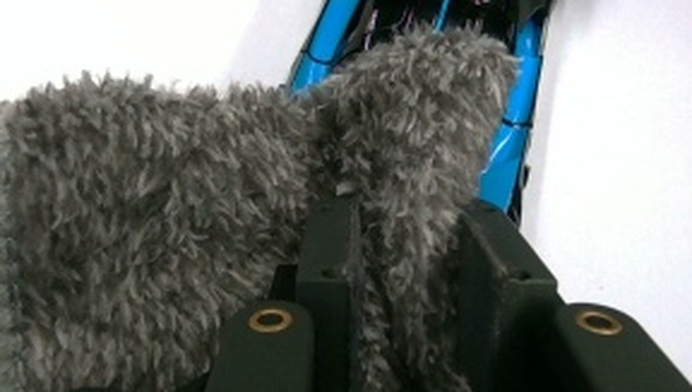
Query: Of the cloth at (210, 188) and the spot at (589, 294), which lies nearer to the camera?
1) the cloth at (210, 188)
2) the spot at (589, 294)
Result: 1) the cloth at (210, 188)
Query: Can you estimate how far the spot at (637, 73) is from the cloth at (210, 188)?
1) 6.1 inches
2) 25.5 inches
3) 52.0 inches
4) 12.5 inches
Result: 1) 6.1 inches
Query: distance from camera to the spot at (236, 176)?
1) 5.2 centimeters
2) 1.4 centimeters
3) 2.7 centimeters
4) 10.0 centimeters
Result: 4) 10.0 centimeters
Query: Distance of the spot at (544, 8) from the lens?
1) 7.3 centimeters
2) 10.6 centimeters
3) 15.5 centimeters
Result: 3) 15.5 centimeters
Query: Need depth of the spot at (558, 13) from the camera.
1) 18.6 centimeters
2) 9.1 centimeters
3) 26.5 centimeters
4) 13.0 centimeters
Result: 1) 18.6 centimeters
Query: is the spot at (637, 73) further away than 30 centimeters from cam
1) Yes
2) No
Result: 2) No
